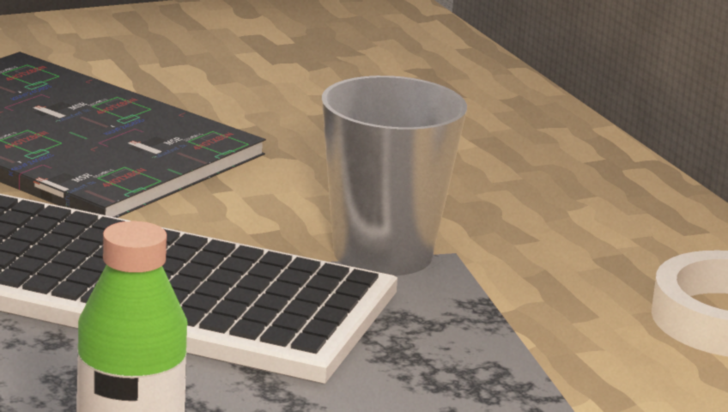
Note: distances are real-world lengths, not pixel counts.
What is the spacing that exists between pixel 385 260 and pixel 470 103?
12.66 inches

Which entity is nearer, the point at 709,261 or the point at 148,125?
the point at 709,261

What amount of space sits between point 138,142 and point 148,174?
56 mm

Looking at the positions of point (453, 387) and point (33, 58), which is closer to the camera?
point (453, 387)

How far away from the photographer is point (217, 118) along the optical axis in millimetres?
1601

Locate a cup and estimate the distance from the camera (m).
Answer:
(389,168), 1.335 m

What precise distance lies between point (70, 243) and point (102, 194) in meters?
0.090

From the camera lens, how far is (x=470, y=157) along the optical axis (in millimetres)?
1565

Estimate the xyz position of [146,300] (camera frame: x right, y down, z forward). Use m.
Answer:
(-0.104, 0.045, 1.038)

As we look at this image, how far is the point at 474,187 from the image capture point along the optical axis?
1.515 meters

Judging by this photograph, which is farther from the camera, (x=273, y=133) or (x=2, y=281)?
(x=273, y=133)

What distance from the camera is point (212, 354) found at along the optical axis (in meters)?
1.256

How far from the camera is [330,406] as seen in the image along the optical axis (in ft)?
3.996

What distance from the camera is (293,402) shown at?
4.001 ft

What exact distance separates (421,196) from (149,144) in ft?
0.824

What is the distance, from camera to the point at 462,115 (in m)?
1.348

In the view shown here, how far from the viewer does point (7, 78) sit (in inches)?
63.59

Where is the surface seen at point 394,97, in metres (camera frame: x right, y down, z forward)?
(0.020, -0.070, 1.405)
